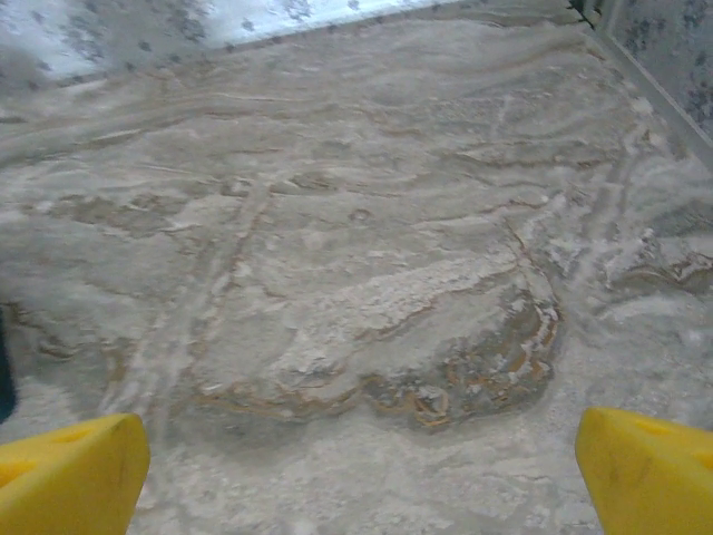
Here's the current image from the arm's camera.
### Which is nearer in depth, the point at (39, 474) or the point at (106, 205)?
The point at (39, 474)

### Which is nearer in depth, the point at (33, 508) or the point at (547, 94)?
The point at (33, 508)

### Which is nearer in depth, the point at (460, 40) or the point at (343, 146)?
The point at (343, 146)

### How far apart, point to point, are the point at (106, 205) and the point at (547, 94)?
365 millimetres

